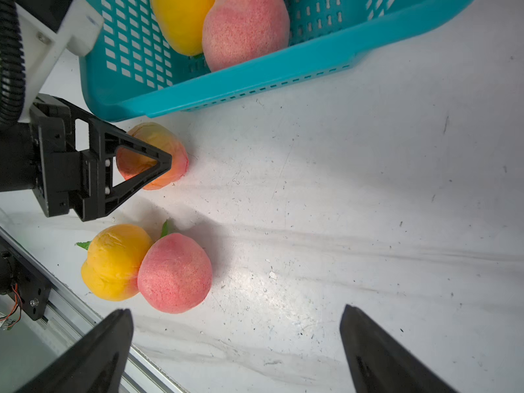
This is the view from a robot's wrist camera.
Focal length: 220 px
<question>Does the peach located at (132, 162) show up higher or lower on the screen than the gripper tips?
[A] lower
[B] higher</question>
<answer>[B]</answer>
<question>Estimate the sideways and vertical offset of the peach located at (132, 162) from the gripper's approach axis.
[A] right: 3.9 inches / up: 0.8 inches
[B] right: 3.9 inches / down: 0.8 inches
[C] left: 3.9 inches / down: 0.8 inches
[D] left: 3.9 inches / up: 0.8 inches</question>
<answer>[D]</answer>
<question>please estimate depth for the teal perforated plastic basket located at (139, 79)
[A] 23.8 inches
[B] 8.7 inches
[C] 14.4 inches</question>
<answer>[B]</answer>
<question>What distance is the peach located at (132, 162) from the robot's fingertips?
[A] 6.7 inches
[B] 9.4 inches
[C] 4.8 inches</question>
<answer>[A]</answer>
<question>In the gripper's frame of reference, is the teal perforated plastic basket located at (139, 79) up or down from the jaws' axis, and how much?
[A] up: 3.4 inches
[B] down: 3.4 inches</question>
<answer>[A]</answer>
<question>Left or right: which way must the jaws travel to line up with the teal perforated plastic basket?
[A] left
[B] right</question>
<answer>[A]</answer>
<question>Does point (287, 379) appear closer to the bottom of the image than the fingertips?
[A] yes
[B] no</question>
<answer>[A]</answer>
